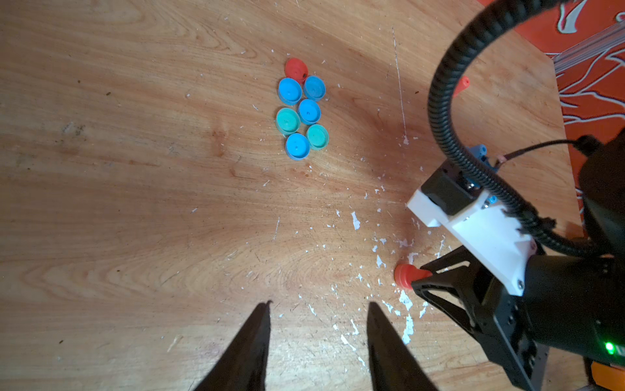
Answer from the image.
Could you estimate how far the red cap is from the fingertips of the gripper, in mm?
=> roughly 241 mm
